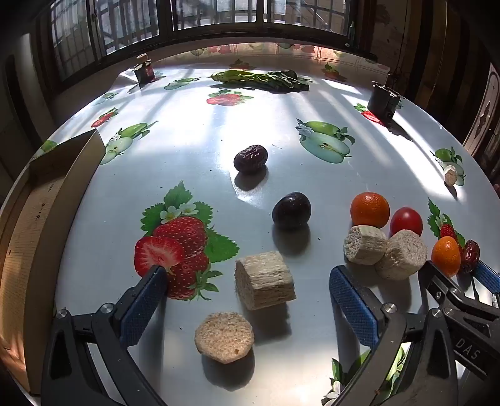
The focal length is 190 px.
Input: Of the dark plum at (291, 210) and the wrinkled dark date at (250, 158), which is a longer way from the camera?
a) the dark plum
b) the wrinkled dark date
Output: b
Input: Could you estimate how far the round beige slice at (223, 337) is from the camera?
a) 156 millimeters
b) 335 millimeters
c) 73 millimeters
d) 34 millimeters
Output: c
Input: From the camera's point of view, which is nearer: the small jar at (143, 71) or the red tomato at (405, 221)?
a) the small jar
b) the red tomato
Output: b
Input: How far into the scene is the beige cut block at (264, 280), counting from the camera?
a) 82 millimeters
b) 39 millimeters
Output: a
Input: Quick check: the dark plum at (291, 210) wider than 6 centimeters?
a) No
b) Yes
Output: a
